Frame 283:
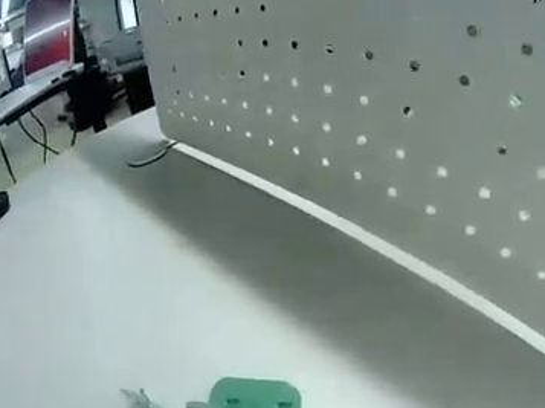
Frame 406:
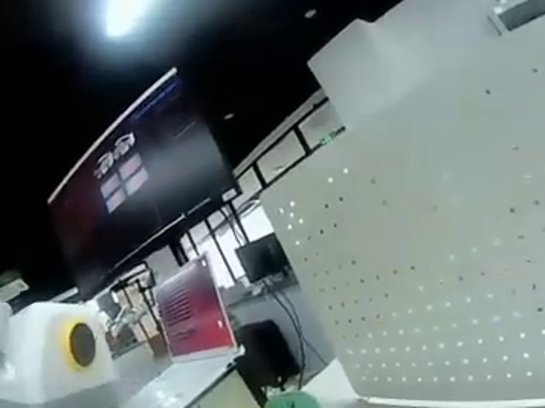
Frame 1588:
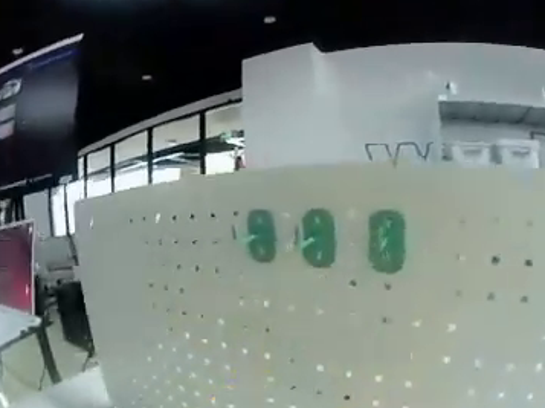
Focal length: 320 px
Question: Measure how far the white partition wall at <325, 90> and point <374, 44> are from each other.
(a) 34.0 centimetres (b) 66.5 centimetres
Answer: b

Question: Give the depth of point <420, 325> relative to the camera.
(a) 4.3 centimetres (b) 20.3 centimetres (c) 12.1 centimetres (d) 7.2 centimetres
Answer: b

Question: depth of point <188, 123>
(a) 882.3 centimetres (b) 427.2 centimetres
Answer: b

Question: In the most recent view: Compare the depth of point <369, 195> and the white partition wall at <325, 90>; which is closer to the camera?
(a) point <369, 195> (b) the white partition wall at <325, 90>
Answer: a

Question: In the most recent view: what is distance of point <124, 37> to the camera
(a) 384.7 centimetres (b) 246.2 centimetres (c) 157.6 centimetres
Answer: b

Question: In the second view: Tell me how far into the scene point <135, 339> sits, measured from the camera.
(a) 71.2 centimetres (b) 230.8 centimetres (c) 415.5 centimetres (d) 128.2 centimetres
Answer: c

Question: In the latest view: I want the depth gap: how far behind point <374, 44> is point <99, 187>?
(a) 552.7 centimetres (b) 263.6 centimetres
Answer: b

